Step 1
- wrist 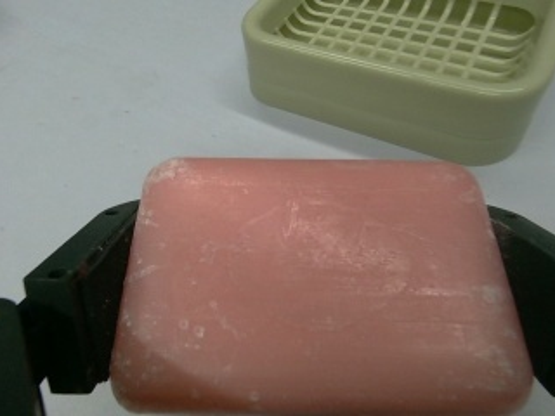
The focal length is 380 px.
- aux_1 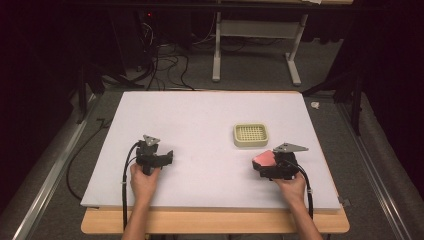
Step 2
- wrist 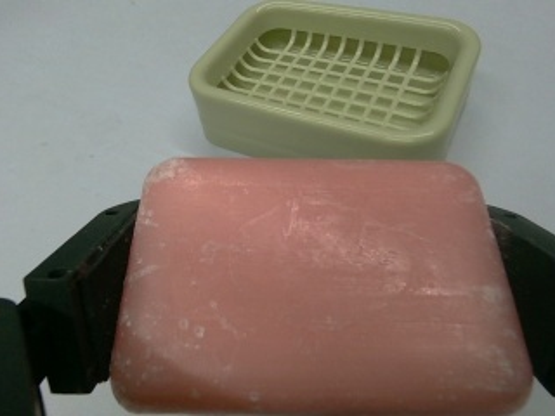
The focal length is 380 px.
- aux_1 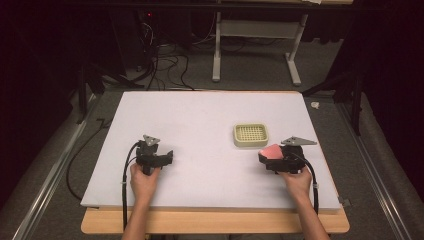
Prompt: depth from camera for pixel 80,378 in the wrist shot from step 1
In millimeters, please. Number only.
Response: 66

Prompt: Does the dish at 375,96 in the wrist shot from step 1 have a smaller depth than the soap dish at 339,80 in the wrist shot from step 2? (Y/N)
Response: Y

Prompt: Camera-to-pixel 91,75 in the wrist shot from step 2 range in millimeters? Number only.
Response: 251

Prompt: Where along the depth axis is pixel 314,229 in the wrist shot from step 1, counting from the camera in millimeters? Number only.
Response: 72

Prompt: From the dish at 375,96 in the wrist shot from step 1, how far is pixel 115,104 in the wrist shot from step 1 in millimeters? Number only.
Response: 134

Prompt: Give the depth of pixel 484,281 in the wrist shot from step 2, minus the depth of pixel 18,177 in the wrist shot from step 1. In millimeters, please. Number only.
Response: -110

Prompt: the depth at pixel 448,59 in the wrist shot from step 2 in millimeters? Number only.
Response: 175

